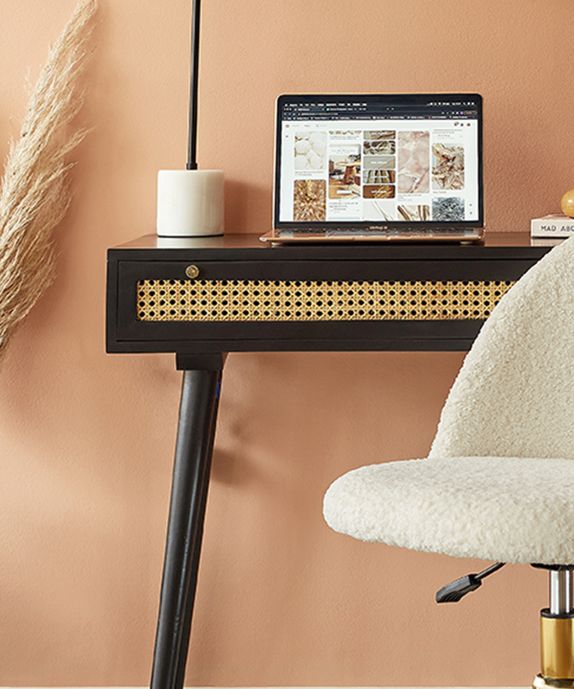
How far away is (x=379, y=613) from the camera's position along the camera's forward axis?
230 cm

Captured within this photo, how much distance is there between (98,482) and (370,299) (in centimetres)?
68

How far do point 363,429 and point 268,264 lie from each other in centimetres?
50

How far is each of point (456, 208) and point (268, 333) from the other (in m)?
0.42

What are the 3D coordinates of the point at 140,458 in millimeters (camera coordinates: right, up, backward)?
(-257, -201, -2304)

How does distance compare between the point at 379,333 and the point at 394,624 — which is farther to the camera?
the point at 394,624

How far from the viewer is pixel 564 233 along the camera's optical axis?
202 cm

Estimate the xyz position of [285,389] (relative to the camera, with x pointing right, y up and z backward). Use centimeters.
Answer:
(0, -8, -230)

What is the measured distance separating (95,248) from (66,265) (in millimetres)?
60

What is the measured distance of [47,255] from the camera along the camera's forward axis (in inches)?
90.3

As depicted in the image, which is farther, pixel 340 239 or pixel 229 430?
pixel 229 430

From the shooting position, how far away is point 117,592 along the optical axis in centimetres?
231

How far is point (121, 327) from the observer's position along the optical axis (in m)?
1.90

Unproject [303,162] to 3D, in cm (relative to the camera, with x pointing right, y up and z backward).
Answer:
(3, 29, -215)

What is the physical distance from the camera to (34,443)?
2.31 meters

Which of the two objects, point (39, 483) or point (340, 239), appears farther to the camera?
point (39, 483)

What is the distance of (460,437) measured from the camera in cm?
182

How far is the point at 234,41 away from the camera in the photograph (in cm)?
227

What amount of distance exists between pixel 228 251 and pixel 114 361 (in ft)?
1.61

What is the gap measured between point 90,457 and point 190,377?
42 centimetres

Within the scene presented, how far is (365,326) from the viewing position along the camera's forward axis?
6.25 ft
